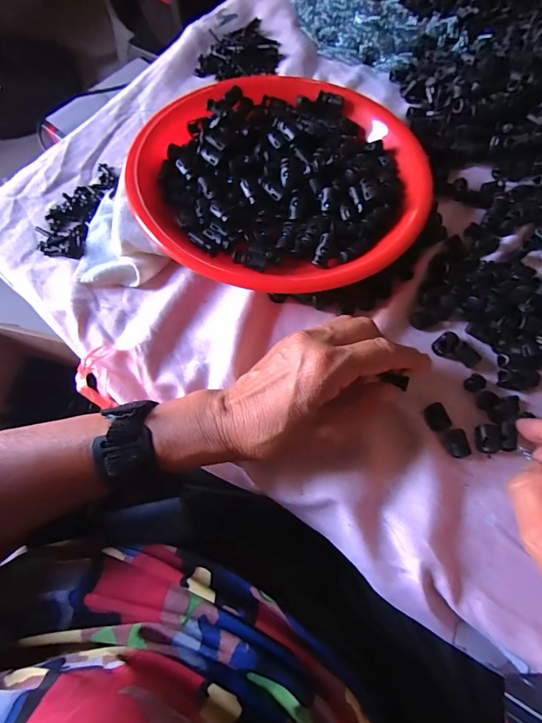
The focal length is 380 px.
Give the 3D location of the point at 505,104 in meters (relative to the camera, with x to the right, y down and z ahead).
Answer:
(0.222, -0.243, 0.358)

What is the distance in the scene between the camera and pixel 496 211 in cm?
34.6

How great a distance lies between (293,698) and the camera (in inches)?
7.82

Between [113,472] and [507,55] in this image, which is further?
[507,55]

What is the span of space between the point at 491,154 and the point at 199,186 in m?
0.281

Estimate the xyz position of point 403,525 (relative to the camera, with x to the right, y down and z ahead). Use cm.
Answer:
(8.9, 11.1, 25.6)

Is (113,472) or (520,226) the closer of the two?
(113,472)

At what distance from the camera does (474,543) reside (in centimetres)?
25.4

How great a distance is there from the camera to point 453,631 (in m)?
0.257

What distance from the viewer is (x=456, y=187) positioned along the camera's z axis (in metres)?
0.355

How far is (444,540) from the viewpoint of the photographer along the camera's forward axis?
25.2cm

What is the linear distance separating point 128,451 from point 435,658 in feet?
0.851

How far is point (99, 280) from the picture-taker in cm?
32.1

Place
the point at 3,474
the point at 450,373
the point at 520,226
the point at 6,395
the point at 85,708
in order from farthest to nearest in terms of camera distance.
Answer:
the point at 6,395 > the point at 520,226 > the point at 450,373 > the point at 3,474 > the point at 85,708

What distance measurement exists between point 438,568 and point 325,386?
0.463 ft

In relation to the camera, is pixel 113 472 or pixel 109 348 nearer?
pixel 113 472

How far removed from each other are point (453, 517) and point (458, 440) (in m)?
0.052

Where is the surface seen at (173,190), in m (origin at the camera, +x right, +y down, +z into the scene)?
(-0.086, -0.151, 0.335)

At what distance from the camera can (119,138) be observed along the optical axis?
0.382 m

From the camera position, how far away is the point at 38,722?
0.491 ft

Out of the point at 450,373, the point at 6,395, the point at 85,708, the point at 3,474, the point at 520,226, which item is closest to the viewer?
the point at 85,708

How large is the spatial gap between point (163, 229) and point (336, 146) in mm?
176

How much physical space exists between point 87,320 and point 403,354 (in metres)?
0.249
